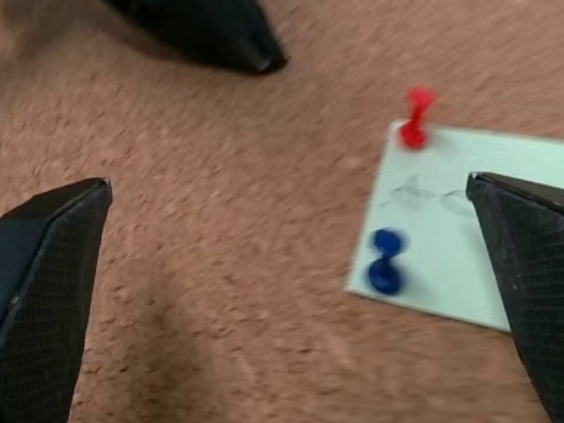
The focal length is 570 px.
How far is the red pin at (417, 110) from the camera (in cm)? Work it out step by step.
Real size ~ 1.5 cm
Endpoints: (410, 148), (421, 89)
Size in pixels = sqrt((421 - 410)**2 + (148 - 89)**2) = 60 px
Depth = focal length * real size / size in pixels = 570 * 1.5 / 60 = 14.2 cm
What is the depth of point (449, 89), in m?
0.15
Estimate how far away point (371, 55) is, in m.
0.16
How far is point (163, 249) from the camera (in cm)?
12.6
